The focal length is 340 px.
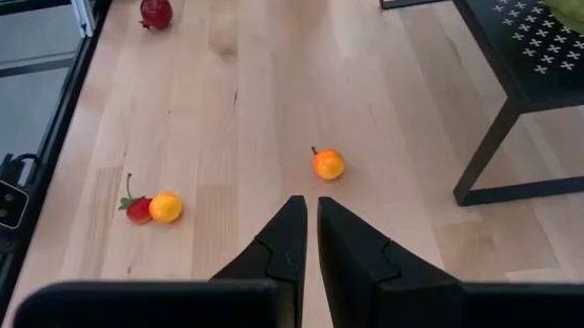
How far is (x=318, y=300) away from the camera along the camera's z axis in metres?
0.307

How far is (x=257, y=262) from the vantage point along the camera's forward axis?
6.5 cm

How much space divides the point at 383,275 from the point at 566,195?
0.365m

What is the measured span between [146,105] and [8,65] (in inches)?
75.98

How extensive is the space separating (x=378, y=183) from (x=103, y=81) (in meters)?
0.410

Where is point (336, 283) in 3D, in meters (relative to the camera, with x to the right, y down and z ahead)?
(0.011, 0.029, 0.085)

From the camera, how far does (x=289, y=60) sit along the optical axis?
1.521ft

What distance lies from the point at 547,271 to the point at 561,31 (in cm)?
19.8

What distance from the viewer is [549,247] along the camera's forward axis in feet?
1.015

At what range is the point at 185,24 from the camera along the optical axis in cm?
52.9

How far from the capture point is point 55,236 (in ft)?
1.200

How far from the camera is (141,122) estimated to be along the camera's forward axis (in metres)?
0.436

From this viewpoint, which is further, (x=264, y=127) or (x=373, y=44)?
(x=373, y=44)

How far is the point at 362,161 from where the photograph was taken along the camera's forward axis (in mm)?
373

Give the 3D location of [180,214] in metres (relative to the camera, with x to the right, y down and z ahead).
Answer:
(-0.119, 0.054, 0.362)

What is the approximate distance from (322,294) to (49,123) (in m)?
0.415

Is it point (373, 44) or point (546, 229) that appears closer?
point (546, 229)

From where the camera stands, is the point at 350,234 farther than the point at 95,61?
No

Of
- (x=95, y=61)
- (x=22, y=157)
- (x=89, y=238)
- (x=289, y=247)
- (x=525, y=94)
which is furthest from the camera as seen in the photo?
(x=95, y=61)

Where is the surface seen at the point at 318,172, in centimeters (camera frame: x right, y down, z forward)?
(2.7, 0.9, 35.3)

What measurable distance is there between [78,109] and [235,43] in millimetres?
238

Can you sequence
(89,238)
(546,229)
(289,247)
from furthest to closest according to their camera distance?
(89,238), (546,229), (289,247)

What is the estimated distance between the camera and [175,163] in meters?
0.397
